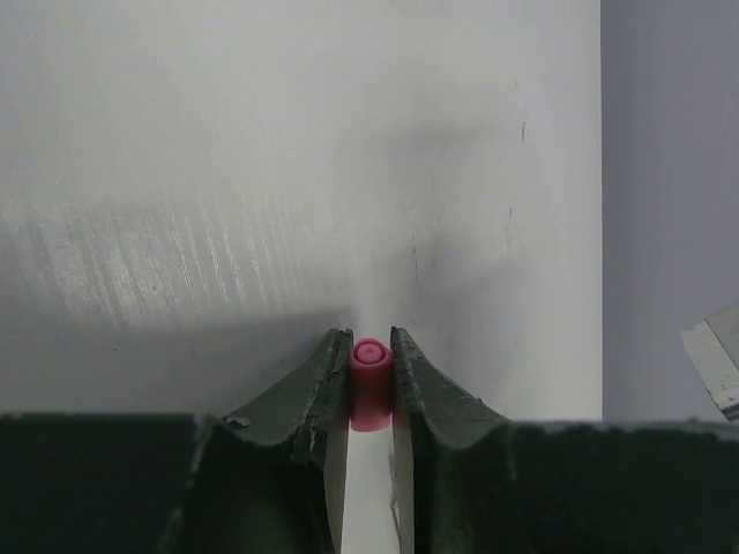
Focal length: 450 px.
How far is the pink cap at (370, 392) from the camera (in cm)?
13.1
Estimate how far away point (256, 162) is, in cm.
12.0
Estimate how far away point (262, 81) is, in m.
0.12
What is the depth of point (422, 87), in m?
0.17
